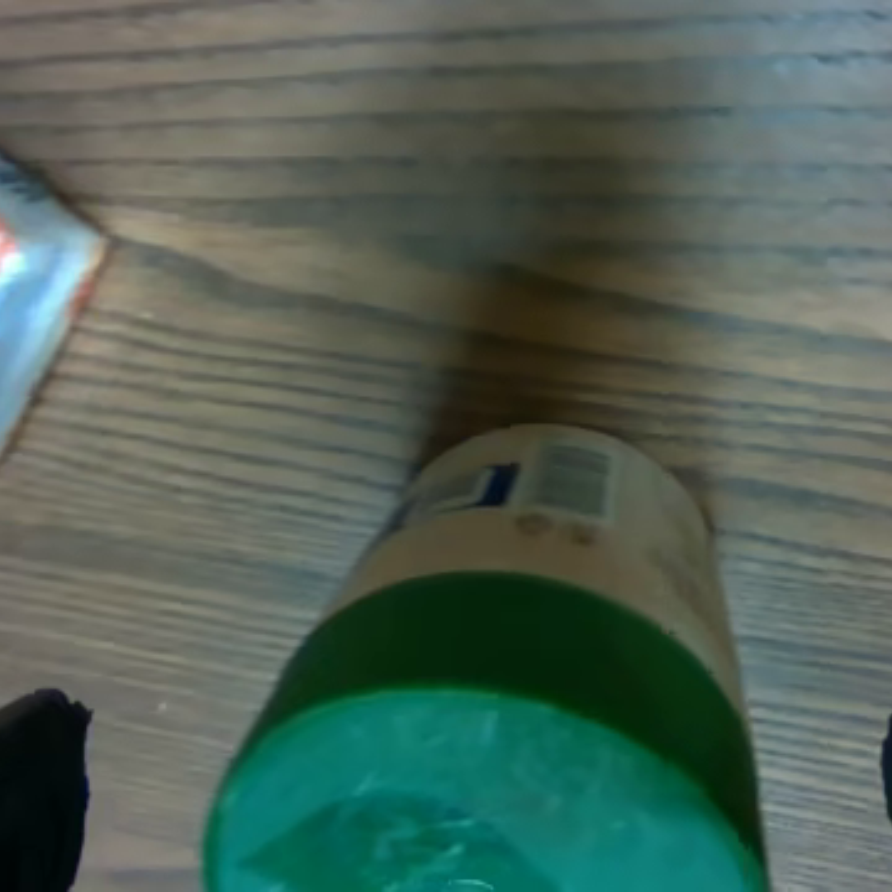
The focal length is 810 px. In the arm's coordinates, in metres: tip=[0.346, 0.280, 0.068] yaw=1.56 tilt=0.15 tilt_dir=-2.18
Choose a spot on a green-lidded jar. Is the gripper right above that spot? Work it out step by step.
Green-lidded jar: at (496, 747)
Spot straight below the gripper: (501, 737)
Gap right in the picture: about 0.001 m
Gap up in the picture: about 0.010 m
Picture right, in the arm's axes = (cos(yaw), sin(yaw)) = (cos(1.56), sin(1.56)) = (0.011, 1.000)
Picture up, in the arm's axes = (-sin(yaw), cos(yaw)) = (-1.000, 0.011)
Move = gap right * picture right + gap up * picture up = 0.001 * (0.011, 1.000) + 0.010 * (-1.000, 0.011) = (-0.010, 0.001) m
Goal = tip + move = (0.346, 0.280) + (-0.010, 0.001) = (0.336, 0.281) m
Length of the move = sqrt((-0.010)^2 + 0.001^2) = 0.010 m
Lined up (within 0.02 m)? 0.010 < 0.02, so yes
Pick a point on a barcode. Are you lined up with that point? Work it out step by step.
Barcode: at (568, 486)
Spot straight below the gripper: (501, 737)
Gap right in the picture: about 0.005 m
Gap up in the picture: about 0.015 m
Picture right, in the arm's axes = (cos(yaw), sin(yaw)) = (cos(1.56), sin(1.56)) = (0.011, 1.000)
Picture up, in the arm's axes = (-sin(yaw), cos(yaw)) = (-1.000, 0.011)
Move = gap right * picture right + gap up * picture up = 0.005 * (0.011, 1.000) + 0.015 * (-1.000, 0.011) = (-0.015, 0.005) m
Goal = tip + move = (0.346, 0.280) + (-0.015, 0.005) = (0.331, 0.285) m
Length of the move = sqrt((-0.015)^2 + 0.005^2) = 0.016 m
Lined up (within 0.02 m)? 0.016 < 0.02, so yes
